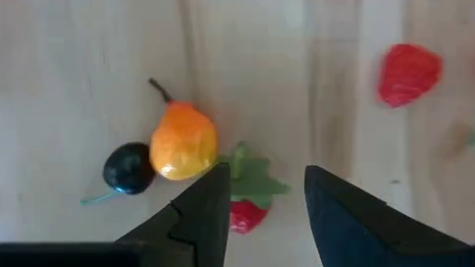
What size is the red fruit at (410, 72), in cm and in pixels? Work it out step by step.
True size ≈ 2.5 cm
Opposite edges: (405, 104), (415, 45)
Size in the image = √((415 - 405)² + (104 - 45)²) = 60 px
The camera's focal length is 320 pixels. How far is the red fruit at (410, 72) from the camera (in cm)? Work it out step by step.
Depth = focal length · true size / size in the image = 320 · 2.5 / 60 = 13.3 cm
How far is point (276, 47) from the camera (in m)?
0.15
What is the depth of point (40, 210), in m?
0.18
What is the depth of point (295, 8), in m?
0.15
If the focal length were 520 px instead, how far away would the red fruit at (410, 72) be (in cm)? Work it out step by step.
Depth = focal length · true size / size in the image = 520 · 2.5 / 60 = 21.7 cm
